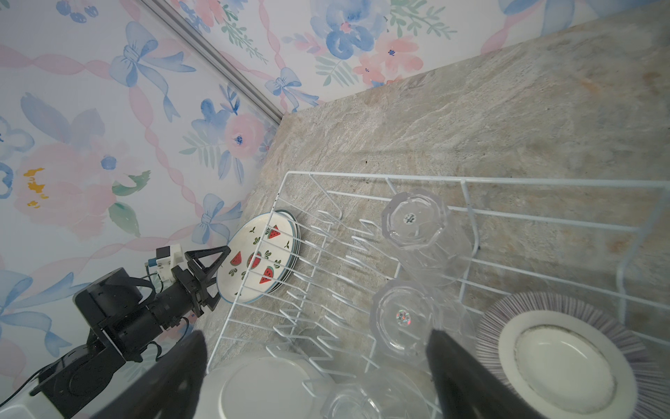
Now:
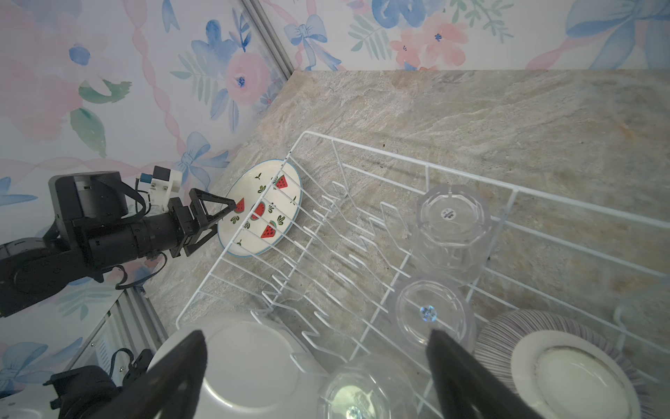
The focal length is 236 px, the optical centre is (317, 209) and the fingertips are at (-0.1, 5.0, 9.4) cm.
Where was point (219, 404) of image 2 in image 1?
out of view
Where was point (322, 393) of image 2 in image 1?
[324, 412]
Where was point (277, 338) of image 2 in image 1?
[293, 368]
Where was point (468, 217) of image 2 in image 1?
[426, 217]
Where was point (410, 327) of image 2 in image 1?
[390, 335]
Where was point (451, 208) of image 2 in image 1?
[411, 212]
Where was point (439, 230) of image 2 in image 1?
[403, 236]
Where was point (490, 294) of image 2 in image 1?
[481, 284]
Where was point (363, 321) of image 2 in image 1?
[370, 337]
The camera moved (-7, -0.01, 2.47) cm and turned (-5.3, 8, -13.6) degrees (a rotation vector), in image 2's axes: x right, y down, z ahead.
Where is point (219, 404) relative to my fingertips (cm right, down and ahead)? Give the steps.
In image 1: out of view, so can't triangulate
Depth: about 21.0 cm
Right of the camera: about -8.7 cm
Down from the camera: about 16.3 cm
From the fingertips = (right, down, depth) - fingertips = (-8.7, 16.3, 21.0) - (-0.1, 5.0, 9.4) = (-8.6, 11.3, 11.6) cm
Would the fingertips close on that exact spot? no
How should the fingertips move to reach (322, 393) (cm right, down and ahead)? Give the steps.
In image 1: (324, 412)
Lens distortion: small
Without the rotation = (324, 412) rotated by (5.3, -8, 13.6) degrees = (249, 373)
Parallax in x = 249 - 322 = -73 px
Pixels from centre = 249 - 317 = -68 px
Depth = (focal length * move right - pixels from centre * move ahead) / parallax = (236 * (-7) - (-68) * 2.47) / (-73) = (-1652 - (-167.96)) / (-73) = -1484.04 / (-73) = 20.3 cm
Right of the camera: about 0.5 cm
Down from the camera: about 14.9 cm
From the fingertips = (right, down, depth) - fingertips = (0.5, 14.9, 20.3) - (-0.1, 5.0, 9.4) = (0.6, 9.9, 10.9) cm
Would the fingertips close on that exact spot? no
